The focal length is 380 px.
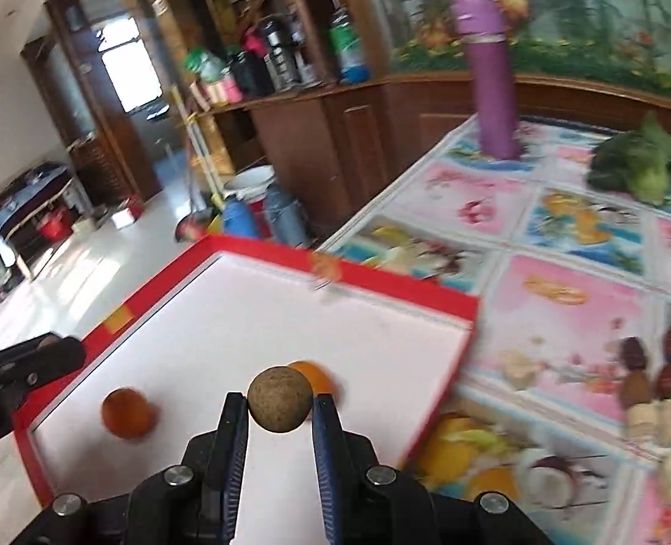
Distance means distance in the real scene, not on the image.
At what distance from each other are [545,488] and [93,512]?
196mm

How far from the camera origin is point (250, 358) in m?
0.249

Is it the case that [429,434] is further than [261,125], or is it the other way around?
[261,125]

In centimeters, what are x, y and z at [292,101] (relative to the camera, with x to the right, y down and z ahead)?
(-15.5, -70.2, 141.5)

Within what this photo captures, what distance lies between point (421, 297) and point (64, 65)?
451.9 cm

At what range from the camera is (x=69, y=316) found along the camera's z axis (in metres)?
1.883

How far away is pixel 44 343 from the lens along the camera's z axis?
0.516 ft

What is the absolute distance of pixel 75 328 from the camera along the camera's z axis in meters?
1.756

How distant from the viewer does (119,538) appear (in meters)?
0.053

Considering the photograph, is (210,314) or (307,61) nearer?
(210,314)

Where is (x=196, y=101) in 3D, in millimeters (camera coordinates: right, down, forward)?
(-704, -933, 1764)

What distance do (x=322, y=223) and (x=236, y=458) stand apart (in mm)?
1737

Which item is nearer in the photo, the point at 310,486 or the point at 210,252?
the point at 310,486

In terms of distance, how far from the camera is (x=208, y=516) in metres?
0.062

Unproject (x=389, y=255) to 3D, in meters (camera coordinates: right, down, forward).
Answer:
(0.048, -0.016, 0.330)

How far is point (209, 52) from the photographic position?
173.3cm

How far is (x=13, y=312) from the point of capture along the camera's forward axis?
2198 millimetres

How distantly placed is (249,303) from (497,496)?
25.5 cm

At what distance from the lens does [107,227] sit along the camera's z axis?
3.032 m

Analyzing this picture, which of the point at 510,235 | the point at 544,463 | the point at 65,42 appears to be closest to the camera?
the point at 544,463

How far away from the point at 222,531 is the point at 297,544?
11.5cm

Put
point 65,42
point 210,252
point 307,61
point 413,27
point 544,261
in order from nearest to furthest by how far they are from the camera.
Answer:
1. point 544,261
2. point 210,252
3. point 413,27
4. point 307,61
5. point 65,42

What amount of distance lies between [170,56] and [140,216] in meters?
1.688
